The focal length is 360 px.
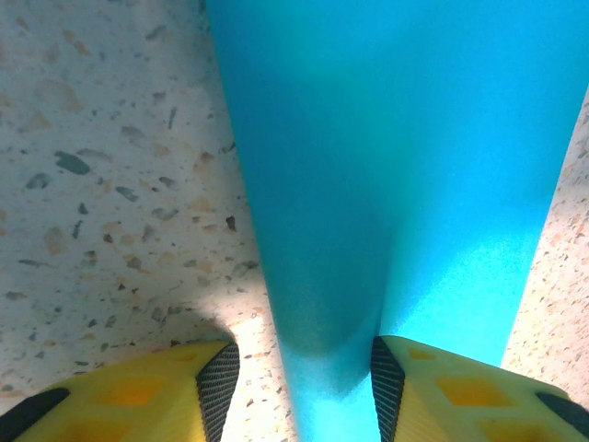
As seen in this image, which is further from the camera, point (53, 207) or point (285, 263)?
point (285, 263)

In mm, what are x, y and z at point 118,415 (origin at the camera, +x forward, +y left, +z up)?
(57, 28, -31)

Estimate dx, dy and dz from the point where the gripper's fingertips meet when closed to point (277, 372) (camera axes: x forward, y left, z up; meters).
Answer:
(0.008, 0.006, -0.009)

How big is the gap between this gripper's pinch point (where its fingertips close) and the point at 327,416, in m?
0.034

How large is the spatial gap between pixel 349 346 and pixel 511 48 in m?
0.081

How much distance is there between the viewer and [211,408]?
0.271 ft

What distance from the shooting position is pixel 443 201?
9.0 cm

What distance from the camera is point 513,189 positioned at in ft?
0.322

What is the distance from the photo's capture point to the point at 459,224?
9.6 cm

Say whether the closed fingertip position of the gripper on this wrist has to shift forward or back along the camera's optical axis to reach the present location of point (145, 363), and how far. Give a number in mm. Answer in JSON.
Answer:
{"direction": "back", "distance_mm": 20}

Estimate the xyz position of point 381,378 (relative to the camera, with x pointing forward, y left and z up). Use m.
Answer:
(0.087, -0.021, -0.039)

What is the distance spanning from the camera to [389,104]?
71mm

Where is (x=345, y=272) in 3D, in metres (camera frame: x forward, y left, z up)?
(0.087, -0.012, -0.012)

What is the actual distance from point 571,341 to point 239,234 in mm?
180

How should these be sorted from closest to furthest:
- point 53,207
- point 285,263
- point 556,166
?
1. point 53,207
2. point 285,263
3. point 556,166

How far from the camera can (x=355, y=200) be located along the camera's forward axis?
0.079 m

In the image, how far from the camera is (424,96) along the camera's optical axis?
0.241 ft

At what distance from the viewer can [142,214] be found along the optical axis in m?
0.065

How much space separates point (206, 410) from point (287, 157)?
0.057 m

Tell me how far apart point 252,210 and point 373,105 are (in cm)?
3.2

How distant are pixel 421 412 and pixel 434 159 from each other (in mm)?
53

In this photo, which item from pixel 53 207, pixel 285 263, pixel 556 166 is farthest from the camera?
pixel 556 166

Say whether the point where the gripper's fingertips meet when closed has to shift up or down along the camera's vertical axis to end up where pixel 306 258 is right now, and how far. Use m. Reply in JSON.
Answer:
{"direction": "up", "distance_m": 0.026}

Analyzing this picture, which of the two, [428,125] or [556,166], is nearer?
[428,125]

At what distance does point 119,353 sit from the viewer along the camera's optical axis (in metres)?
0.078

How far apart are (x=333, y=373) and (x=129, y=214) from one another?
0.071 metres

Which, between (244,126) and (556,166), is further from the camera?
(556,166)
